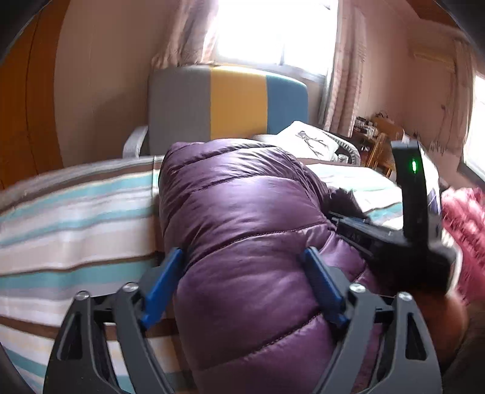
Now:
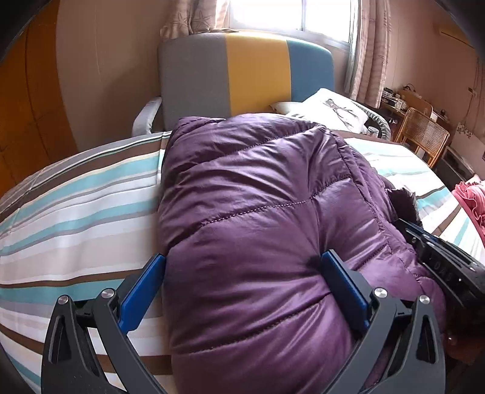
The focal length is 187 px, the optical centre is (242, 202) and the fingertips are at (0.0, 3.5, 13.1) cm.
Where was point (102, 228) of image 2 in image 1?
[104, 226]
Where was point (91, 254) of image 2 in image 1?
[94, 247]
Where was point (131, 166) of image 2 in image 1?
[128, 181]
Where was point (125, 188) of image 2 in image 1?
[123, 197]
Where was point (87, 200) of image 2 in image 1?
[88, 204]
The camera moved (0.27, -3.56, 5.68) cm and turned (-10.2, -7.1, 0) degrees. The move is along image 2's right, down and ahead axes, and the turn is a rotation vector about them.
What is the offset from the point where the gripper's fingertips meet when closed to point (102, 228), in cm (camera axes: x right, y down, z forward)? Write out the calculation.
Same point in image 1: (104, 226)
Lens distortion: significant, but it mostly cancels in the depth
With the camera's turn undone = (104, 226) rotated by (10.2, 7.1, 0) degrees = (138, 192)
Disparity in x = 138 - 102 = 36 px
Pixels from centre = 138 - 242 = -104 px
Depth = (focal length × move right - pixels from centre × move ahead) / disparity = (187 × 0.27 - (-104) × 5.68) / 36 = (50.49 - (-590.72)) / 36 = 641.21 / 36 = 17.8 cm
Right of the camera ≈ -17.1 cm
Down from the camera ≈ 3.1 cm
From the fingertips = (right, down, depth) - fingertips = (-17.1, 3.1, 17.8) - (0.0, 3.5, 13.1) = (-17.1, -0.4, 4.7) cm
Between the fingers? no
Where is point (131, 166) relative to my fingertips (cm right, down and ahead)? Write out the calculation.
Same point in image 1: (128, 181)
Lens distortion: too large to triangulate
Depth ≈ 26.3 cm
Right of the camera ≈ -18.4 cm
Down from the camera ≈ -5.9 cm
From the fingertips = (right, down, depth) - fingertips = (-18.4, -5.9, 26.3) - (0.0, 3.5, 13.1) = (-18.4, -9.4, 13.2) cm
Between the fingers? no
